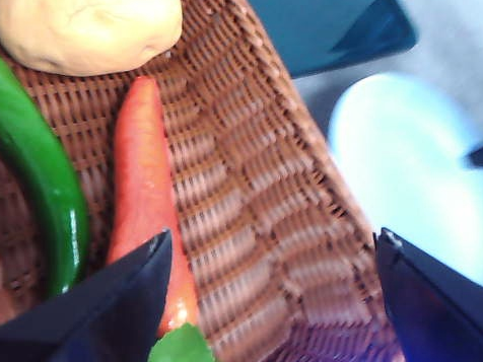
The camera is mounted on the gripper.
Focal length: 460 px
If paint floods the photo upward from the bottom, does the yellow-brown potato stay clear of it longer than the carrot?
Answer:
Yes.
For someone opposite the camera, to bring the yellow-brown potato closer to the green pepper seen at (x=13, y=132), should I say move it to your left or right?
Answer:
Right.
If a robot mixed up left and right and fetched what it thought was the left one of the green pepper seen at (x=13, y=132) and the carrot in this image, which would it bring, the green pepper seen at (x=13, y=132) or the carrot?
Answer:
The carrot.
